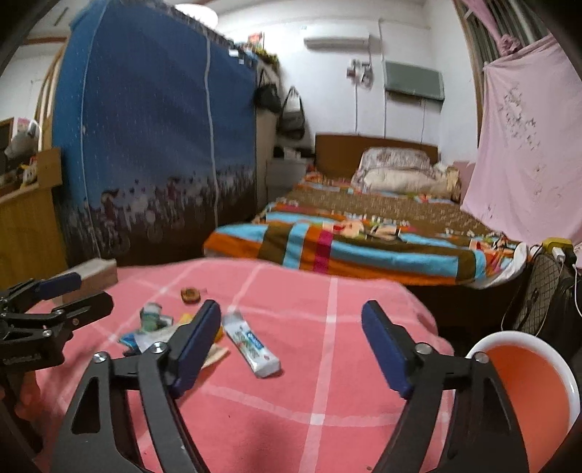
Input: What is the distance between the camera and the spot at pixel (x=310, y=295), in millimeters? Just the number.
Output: 248
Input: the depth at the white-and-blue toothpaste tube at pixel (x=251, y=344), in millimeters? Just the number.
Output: 175
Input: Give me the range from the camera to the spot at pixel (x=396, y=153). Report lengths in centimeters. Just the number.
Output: 185.6
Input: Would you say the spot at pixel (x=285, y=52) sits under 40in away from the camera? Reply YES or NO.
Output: NO
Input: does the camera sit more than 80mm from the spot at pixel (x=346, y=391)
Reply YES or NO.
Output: YES
